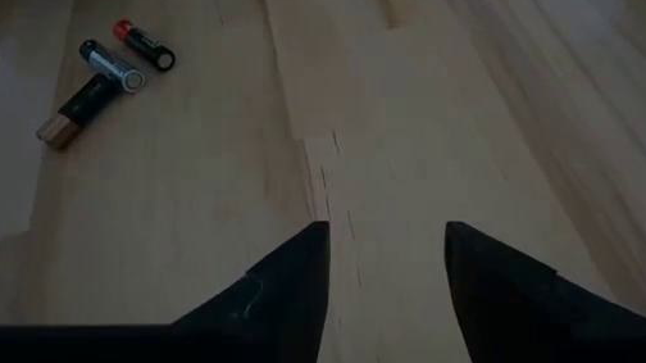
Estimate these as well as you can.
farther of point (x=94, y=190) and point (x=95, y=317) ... point (x=94, y=190)
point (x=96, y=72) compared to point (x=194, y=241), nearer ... point (x=194, y=241)
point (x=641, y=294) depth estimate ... 6.2 inches
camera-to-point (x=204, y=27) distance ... 10.9 inches
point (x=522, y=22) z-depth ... 9.4 inches
